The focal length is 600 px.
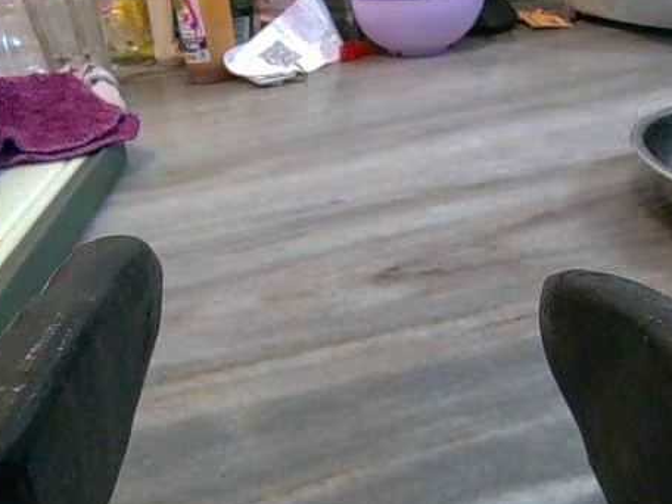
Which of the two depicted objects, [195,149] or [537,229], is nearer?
[537,229]

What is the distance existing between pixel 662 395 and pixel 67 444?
0.225 feet

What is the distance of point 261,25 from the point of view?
0.61 meters

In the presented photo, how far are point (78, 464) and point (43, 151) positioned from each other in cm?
32.5

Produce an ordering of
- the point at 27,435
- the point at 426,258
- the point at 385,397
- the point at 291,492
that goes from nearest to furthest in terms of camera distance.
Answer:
the point at 27,435 < the point at 291,492 < the point at 385,397 < the point at 426,258

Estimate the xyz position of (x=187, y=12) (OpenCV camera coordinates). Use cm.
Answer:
(-13.7, -22.2, 53.6)

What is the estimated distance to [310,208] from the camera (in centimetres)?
31.2

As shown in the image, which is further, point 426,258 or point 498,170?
point 498,170

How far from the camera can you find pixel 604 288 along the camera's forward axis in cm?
8.8

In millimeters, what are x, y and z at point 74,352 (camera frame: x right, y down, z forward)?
(-30, 11, 66)

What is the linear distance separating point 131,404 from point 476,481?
108 millimetres

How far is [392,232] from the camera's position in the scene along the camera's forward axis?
283 mm

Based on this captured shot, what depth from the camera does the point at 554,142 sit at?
1.204 feet

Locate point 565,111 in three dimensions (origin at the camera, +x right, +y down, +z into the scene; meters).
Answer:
(0.159, -0.098, 0.415)

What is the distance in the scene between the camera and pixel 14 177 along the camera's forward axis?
12.72 inches

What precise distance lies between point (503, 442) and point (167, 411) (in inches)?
4.10

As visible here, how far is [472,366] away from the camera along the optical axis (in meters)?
0.20

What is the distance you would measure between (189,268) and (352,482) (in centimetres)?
13.8

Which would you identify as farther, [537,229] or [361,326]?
[537,229]

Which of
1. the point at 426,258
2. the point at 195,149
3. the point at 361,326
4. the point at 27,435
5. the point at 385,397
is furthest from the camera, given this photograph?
the point at 195,149

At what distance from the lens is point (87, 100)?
1.230ft

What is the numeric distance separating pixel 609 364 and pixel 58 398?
0.233 ft

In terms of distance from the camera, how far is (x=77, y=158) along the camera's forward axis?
349 mm
